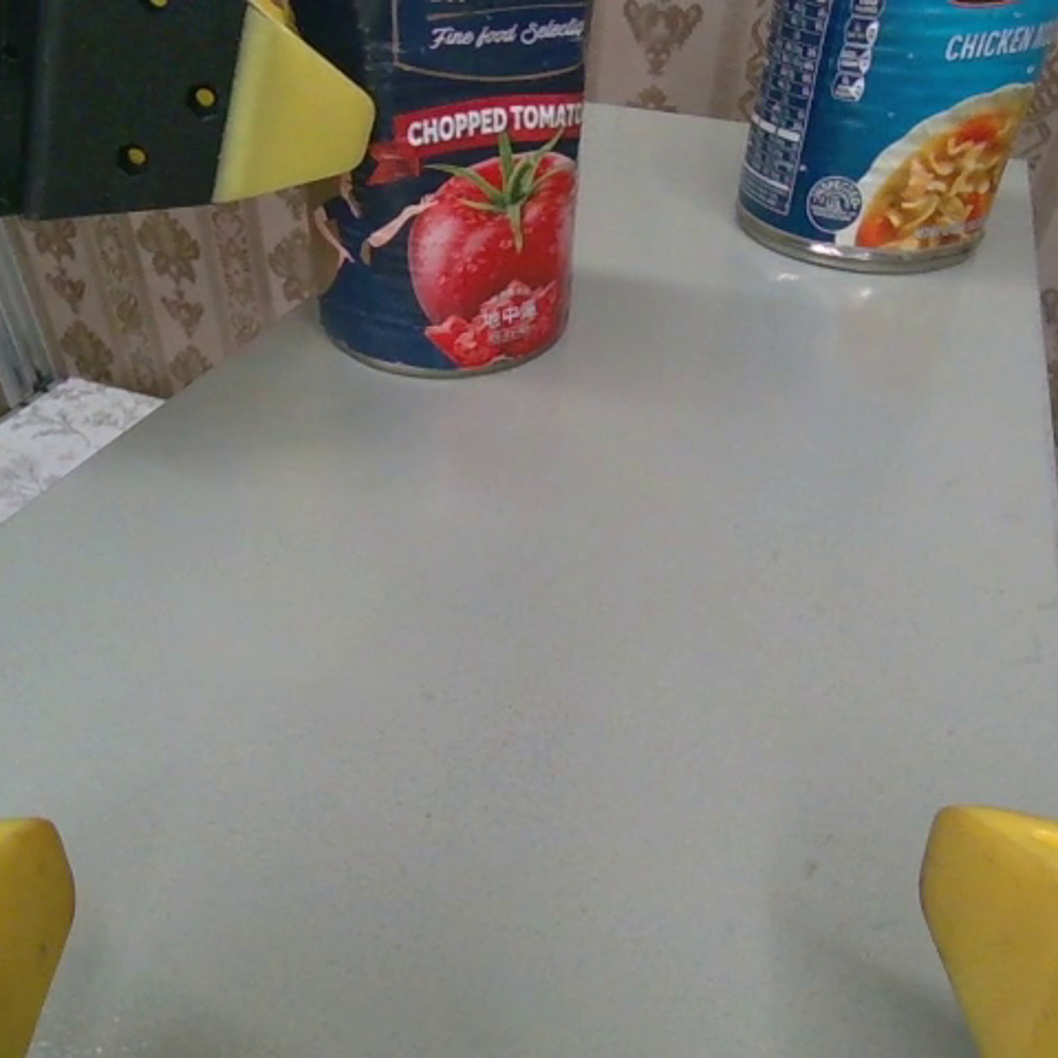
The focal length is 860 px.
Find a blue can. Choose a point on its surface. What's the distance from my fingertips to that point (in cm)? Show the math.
Where the fingertips would meet: pixel (497, 856), depth ~ 9.3 cm
Blue can: pixel (893, 100), depth ~ 24.7 cm
Ahead = object depth - fingertip depth = 24.7 - 9.3 = 15.4 cm
Right of the fingertips ~ 11.7 cm
Down from the fingertips ~ -16.0 cm
Total distance = sqrt(ahead**2 + right**2 + down**2) = sqrt(15.4**2 + 11.7**2 + (-16.0)**2) = 25.1 cm
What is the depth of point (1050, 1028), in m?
0.075
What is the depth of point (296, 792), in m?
0.134
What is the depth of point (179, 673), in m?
0.152
